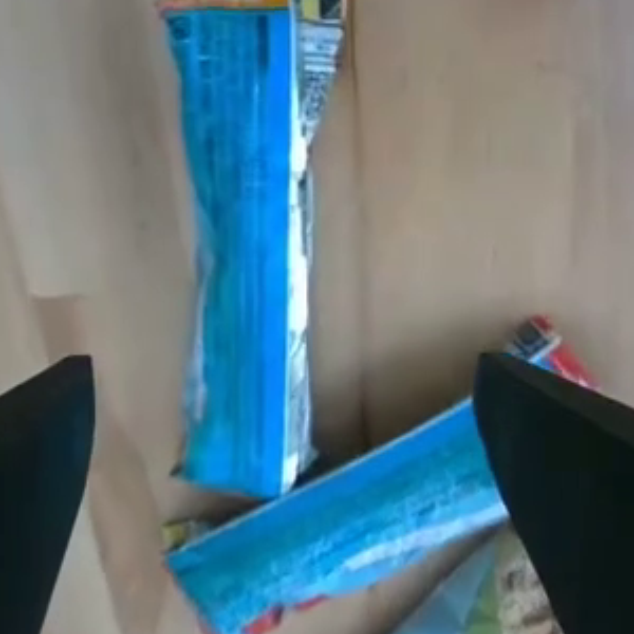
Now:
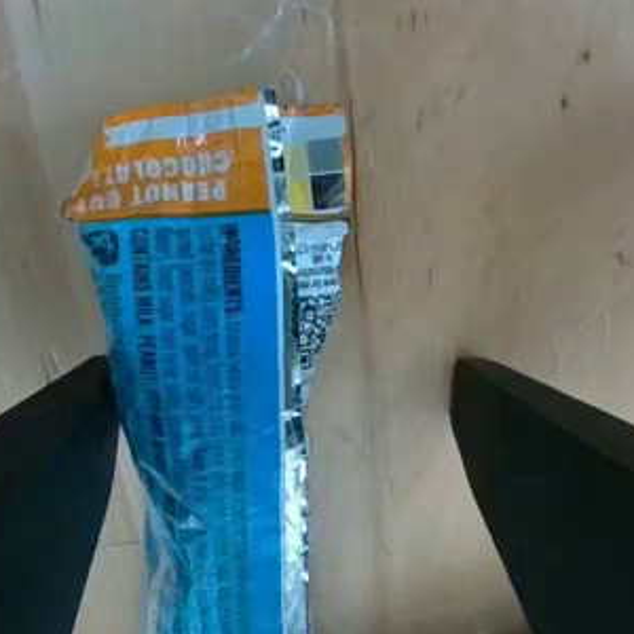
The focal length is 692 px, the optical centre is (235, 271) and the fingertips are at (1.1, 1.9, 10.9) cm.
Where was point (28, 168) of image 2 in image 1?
out of view
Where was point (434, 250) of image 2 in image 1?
[407, 60]
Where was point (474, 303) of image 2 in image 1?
[433, 100]
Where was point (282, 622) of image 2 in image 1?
[287, 293]
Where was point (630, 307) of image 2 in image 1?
[545, 104]
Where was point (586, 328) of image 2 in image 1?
[513, 121]
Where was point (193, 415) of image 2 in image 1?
[234, 140]
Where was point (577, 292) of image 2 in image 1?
[507, 94]
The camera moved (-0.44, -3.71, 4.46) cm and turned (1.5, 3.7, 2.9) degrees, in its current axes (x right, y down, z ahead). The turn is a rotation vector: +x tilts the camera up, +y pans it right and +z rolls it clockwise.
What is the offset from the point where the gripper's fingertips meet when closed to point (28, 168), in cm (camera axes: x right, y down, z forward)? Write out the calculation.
Match in image 1: out of view, so can't triangulate
Depth ~ 9.5 cm
Right of the camera = (x - centre x) * depth / focal length = (28 - 235) * 9.5 / 692 = -2.8 cm
Down from the camera = (y - centre y) * depth / focal length = (168 - 271) * 9.5 / 692 = -1.4 cm
Offset = (right, down, depth) - fingertips = (-2.8, -1.4, 9.5) - (1.1, 1.9, 10.9) = (-3.9, -3.3, -1.4) cm
Between the fingers? no
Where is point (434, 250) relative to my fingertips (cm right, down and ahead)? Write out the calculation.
Match in image 1: (407, 60)
Lens distortion: small
With the camera's turn undone = (407, 60) rotated by (-1.5, -3.7, -2.9) degrees = (349, 75)
Shift in y = 75 - 250 = -175 px
Pixels from centre = 75 - 271 = -196 px
Depth = (focal length * move down - pixels from centre * move ahead) / shift = (692 * (-3.71) - (-196) * 4.46) / (-175) = (-2567.32 - (-874.16)) / (-175) = -1693.16 / (-175) = 9.7 cm
Right of the camera = (x - centre x) * depth / focal length = (434 - 235) * 9.7 / 692 = 2.8 cm
Down from the camera = (y - centre y) * depth / focal length = (250 - 271) * 9.7 / 692 = -0.3 cm
Offset = (right, down, depth) - fingertips = (2.8, -0.3, 9.7) - (1.1, 1.9, 10.9) = (1.7, -2.2, -1.2) cm
Between the fingers? no
